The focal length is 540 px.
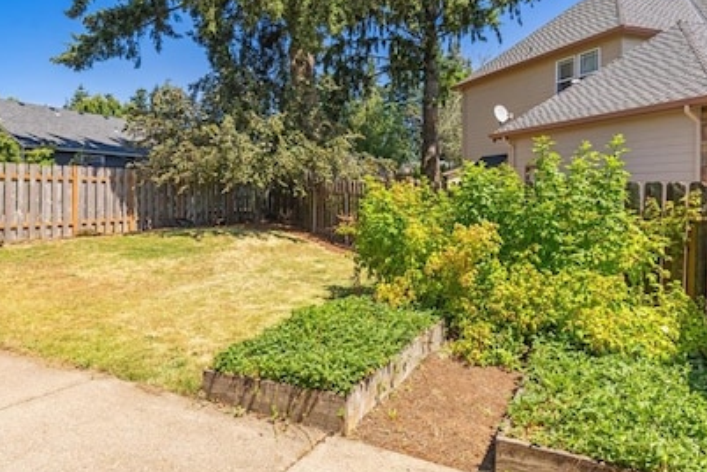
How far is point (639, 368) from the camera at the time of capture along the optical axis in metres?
3.94

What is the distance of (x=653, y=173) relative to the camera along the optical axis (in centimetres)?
1149

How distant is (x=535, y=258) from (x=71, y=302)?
5.55 metres

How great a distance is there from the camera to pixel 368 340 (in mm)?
4266

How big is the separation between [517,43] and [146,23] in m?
12.8

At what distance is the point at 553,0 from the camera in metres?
19.3

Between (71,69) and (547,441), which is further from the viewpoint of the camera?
(71,69)

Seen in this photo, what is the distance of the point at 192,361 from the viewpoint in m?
4.73

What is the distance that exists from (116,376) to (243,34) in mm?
12888

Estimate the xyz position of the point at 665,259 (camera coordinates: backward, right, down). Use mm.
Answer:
(-5269, 2915, 202)

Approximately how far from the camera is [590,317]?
4566mm

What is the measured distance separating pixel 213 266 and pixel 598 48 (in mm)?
12796

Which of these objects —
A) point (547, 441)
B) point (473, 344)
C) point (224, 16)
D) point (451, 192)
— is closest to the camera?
point (547, 441)

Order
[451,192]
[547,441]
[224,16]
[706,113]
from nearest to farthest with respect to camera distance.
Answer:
1. [547,441]
2. [451,192]
3. [706,113]
4. [224,16]

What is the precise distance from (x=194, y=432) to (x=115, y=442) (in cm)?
46

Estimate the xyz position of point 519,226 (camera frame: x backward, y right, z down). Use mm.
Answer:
(-5245, 1569, -108)

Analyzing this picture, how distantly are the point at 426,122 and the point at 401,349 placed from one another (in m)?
16.7

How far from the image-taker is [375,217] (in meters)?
5.89

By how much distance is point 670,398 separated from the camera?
11.1 ft

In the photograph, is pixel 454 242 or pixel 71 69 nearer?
pixel 454 242

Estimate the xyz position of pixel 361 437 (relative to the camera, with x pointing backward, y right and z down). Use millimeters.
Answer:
(-3470, 40, 1218)

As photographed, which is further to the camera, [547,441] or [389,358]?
[389,358]

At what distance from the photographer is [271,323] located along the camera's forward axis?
5.98 meters
